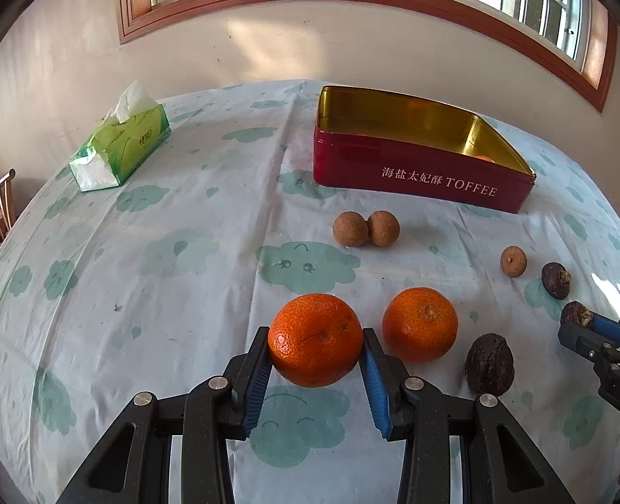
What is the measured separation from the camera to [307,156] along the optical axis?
0.26 metres

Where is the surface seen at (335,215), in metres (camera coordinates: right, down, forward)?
(0.020, -0.029, 0.200)

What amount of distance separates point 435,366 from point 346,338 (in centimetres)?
6.9

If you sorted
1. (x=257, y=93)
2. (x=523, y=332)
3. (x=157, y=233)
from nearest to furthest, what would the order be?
(x=523, y=332) < (x=157, y=233) < (x=257, y=93)

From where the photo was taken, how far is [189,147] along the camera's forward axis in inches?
11.19

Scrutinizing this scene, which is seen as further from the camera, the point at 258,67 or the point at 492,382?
the point at 258,67

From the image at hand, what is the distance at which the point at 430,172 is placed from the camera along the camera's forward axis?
0.656 ft

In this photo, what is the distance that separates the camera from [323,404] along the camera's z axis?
11.3 centimetres

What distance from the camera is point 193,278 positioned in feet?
0.53

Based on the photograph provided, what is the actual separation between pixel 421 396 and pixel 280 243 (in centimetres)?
13.7

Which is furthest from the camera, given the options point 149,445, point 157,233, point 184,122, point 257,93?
point 257,93

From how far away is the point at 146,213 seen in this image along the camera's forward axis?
0.673 ft

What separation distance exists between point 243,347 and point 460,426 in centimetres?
11.3

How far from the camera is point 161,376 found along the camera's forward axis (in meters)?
0.12

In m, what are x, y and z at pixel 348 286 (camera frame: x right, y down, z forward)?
(0.024, 0.021, 0.158)

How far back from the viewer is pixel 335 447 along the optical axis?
98 mm

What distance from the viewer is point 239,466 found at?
90 mm

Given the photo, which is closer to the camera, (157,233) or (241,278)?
(241,278)

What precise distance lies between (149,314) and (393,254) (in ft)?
0.56

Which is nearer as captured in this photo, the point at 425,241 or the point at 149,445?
the point at 149,445

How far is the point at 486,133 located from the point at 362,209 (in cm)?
25.1

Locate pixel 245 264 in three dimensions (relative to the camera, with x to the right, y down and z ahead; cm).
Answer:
(-4.3, 0.8, 16.8)

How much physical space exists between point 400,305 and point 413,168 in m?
0.13
